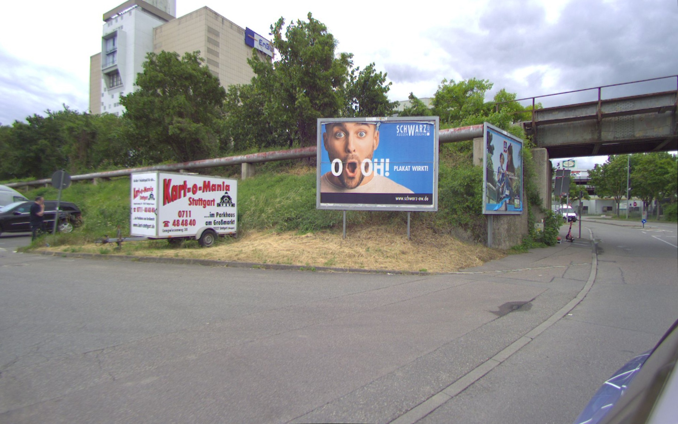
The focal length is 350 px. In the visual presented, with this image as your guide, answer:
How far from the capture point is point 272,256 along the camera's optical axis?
920 centimetres

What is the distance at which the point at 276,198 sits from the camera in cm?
1374

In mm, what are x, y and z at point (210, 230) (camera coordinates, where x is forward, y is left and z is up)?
(11501, 4052, -704)

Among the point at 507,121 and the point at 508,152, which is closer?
the point at 508,152

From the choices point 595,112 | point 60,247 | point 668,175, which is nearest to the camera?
point 60,247

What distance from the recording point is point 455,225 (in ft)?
37.5

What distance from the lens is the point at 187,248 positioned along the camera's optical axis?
10889mm

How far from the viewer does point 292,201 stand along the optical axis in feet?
43.3

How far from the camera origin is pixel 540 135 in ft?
55.0

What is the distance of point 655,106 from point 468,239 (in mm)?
9881

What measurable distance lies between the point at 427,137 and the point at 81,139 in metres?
43.5

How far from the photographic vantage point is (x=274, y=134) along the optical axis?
34254 mm

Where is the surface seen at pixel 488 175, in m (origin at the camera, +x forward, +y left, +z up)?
(11.14, -4.89, 1.01)

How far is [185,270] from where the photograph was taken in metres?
7.81

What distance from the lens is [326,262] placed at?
868cm

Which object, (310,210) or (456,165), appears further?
(456,165)

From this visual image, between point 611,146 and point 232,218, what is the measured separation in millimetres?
19399

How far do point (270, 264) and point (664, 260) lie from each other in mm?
12910

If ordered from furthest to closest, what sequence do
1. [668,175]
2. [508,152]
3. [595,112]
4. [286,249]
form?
[668,175] > [595,112] > [508,152] > [286,249]

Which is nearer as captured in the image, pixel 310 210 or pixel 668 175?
pixel 310 210

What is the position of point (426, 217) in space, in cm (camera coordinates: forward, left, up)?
(1176, -308, -30)

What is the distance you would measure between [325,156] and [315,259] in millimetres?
3743

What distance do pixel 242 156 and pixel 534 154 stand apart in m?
15.9
